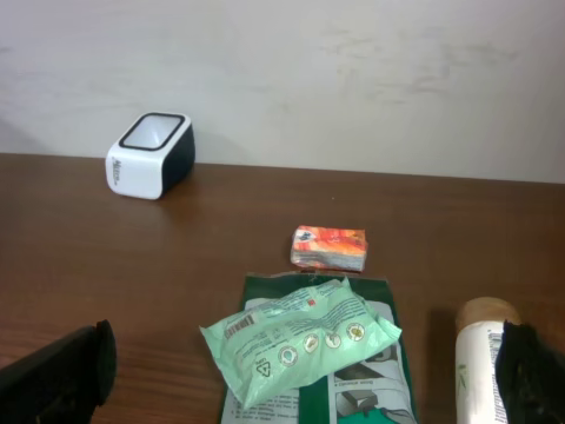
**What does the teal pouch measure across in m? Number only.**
0.066

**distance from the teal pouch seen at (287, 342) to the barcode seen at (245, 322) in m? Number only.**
0.039

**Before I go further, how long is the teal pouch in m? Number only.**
0.115

